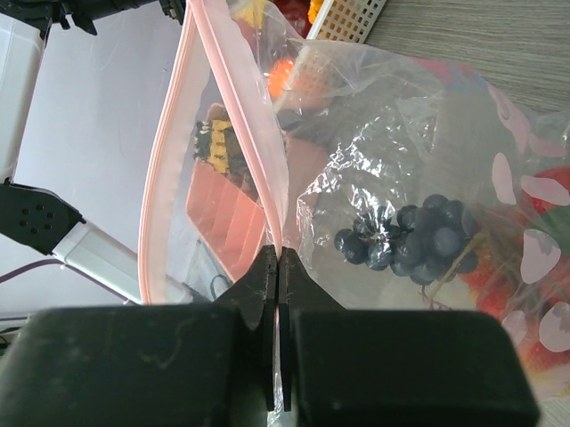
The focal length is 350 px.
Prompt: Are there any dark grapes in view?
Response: Yes, there are.

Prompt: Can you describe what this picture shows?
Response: A black gripper pinches the pink-trimmed edge of a clear plastic bag, with a bunch of dark grapes and some red items seen by the bag, and white and black robot arm parts on the left.

Prompt: Tell which is farther away: the pink zipper seen at 167,151 or the spot at 256,301.
Response: The pink zipper seen at 167,151

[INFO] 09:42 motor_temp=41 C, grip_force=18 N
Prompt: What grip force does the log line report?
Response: The log line reports a grip force of 18 N.

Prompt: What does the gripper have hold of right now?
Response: It is pinching the pink-trimmed edge of a clear plastic bag.

